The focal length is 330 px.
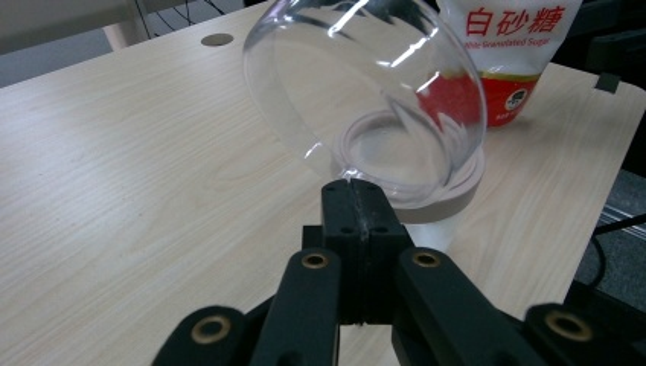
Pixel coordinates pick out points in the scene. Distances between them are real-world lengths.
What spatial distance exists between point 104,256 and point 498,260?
282mm

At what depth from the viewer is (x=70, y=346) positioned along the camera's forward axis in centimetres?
19.2

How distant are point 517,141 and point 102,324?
0.377m

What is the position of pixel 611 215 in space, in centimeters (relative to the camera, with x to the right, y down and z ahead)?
(83.0, 9.3, 94.3)

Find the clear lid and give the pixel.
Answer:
(366, 92)

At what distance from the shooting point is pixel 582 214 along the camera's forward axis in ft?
0.869

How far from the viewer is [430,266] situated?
0.231 feet

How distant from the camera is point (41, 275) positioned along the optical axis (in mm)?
224

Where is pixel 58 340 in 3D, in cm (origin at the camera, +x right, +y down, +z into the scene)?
(-15.7, 9.3, 19.5)

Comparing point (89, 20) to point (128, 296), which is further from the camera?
point (89, 20)

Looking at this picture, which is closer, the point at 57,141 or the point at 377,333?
the point at 377,333

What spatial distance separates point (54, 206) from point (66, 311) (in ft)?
0.339

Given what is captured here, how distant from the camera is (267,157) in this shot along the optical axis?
0.311 meters

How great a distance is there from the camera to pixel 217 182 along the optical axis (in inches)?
11.35

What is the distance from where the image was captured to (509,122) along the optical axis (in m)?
0.351

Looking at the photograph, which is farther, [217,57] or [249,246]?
[217,57]

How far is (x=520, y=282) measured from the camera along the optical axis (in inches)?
8.74

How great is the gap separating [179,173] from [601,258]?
1.035 m
